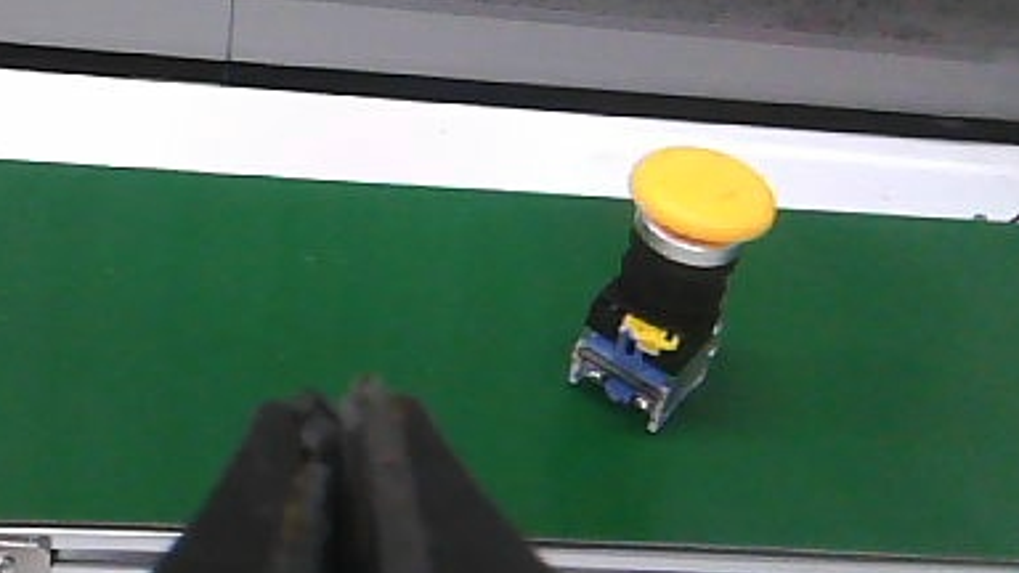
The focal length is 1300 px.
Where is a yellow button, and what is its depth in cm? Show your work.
Pixel: (707, 197)
Edge pixels: (631, 177), (773, 213)
Size in the image = sqrt((773 - 631)^2 + (213 - 177)^2) = 146 px
Physical size: about 3.7 cm
Distance = focal length * physical size / size in the image = 1300 * 3.7 / 146 = 32.9 cm
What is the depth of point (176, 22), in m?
0.603
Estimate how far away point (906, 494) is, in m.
0.364
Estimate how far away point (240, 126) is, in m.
0.589
